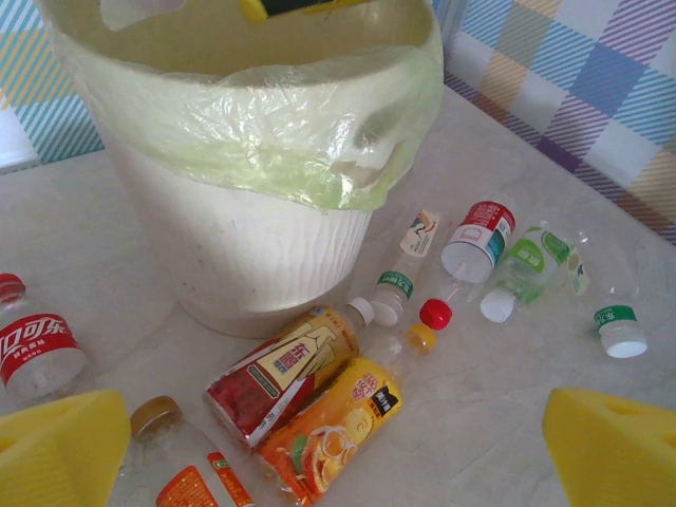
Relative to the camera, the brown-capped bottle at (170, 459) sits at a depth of 32 centimeters.
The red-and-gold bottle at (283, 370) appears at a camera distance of 36 centimeters.
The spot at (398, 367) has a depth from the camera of 44 centimeters.
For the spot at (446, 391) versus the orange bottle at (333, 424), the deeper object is the spot at (446, 391).
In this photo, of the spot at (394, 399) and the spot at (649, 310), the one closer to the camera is the spot at (394, 399).
